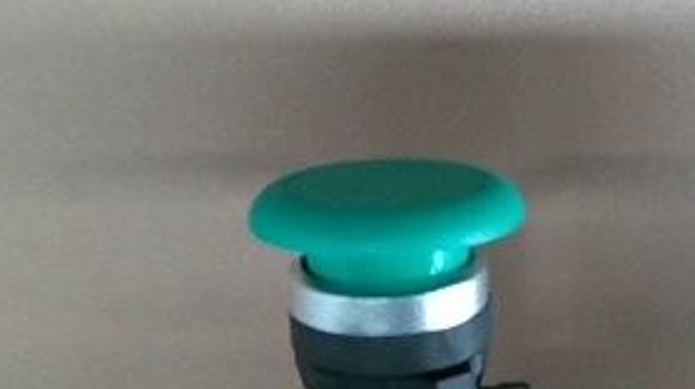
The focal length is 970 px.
### Looking at this picture, how long is the green cap?
About 0.037 metres.

### Say the depth of the green cap.
About 0.131 metres.

